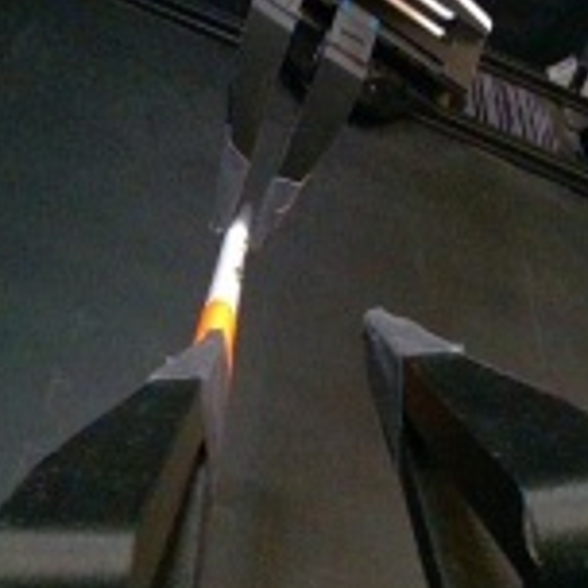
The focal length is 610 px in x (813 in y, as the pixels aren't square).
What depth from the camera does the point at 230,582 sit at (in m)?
0.361

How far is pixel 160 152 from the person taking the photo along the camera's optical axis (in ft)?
1.815

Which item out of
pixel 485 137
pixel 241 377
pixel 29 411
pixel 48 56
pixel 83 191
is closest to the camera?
pixel 29 411

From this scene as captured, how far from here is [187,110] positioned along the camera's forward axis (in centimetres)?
60.1

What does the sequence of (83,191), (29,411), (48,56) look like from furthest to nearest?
(48,56) → (83,191) → (29,411)

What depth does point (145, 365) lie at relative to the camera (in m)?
0.424

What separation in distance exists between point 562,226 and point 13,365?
574 mm

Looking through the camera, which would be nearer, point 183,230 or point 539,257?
point 183,230

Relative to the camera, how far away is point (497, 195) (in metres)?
0.679

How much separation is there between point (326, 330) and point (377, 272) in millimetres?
82

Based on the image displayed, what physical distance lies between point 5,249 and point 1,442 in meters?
0.127

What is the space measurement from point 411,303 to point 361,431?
126 millimetres

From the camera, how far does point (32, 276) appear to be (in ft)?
1.433

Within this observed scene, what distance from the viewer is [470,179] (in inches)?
26.76

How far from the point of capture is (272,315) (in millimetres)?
484

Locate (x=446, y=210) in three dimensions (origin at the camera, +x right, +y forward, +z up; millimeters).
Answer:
(159, 633, 65)

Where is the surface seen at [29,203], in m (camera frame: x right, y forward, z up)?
(-0.211, 0.474, 0.054)

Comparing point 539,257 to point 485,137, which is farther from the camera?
point 485,137

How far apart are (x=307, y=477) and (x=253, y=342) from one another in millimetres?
91

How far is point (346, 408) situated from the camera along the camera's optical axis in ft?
1.492

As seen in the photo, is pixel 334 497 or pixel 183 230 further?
pixel 183 230

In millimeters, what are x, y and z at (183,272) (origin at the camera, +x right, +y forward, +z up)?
(-88, 482, 13)

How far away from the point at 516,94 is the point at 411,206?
324mm
